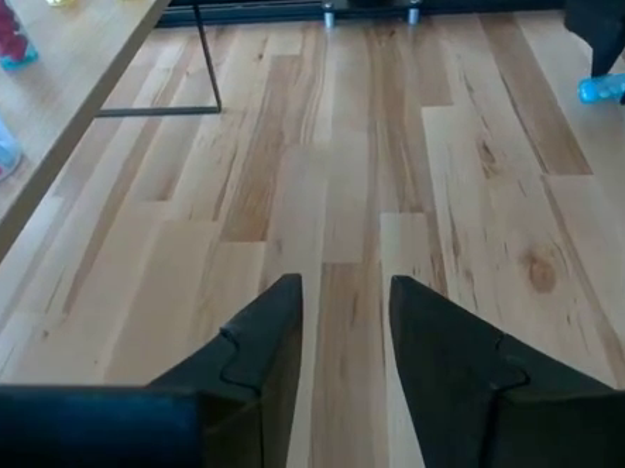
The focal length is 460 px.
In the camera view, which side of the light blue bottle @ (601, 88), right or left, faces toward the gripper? left
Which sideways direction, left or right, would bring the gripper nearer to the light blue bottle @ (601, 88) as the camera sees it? right
